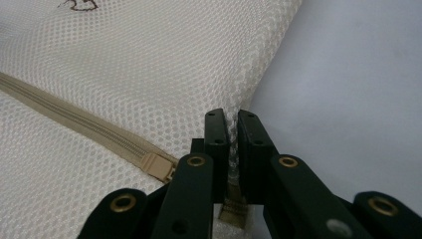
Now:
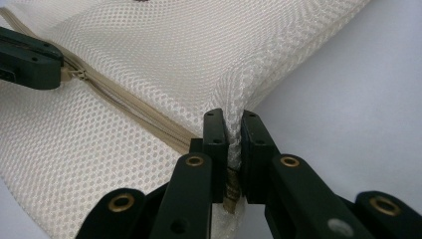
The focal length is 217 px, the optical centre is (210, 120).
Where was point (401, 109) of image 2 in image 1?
[323, 56]
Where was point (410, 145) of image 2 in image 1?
[331, 87]
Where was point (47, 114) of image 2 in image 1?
out of view
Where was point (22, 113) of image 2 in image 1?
out of view
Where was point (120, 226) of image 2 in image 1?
on the gripper
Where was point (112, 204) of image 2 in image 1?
on the gripper
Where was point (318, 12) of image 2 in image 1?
out of view
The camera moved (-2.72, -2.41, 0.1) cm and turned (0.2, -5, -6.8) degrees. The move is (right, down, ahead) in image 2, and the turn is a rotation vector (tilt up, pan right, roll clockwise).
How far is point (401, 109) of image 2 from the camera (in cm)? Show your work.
Same point in image 1: (323, 56)
Lens distortion: small
Without the rotation = (323, 56) rotated by (-0.2, 5, 6.8) degrees = (355, 69)
Disparity in x = 355 - 401 = -46 px
Pixels from centre = 355 - 210 = 145 px
Depth = (focal length · move right - pixels from centre · move ahead) / disparity = (217 · (-2.72) - 145 · 0.1) / (-46) = (-590.24 - 14.5) / (-46) = -604.74 / (-46) = 13.1 cm
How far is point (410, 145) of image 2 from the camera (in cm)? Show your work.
Same point in image 1: (331, 87)
Lens distortion: small
Without the rotation = (331, 87) rotated by (-0.2, 5, 6.8) degrees = (360, 102)
Disparity in x = 360 - 410 = -50 px
Pixels from centre = 360 - 210 = 150 px
Depth = (focal length · move right - pixels from centre · move ahead) / disparity = (217 · (-2.72) - 150 · 0.1) / (-50) = (-590.24 - 15) / (-50) = -605.24 / (-50) = 12.1 cm
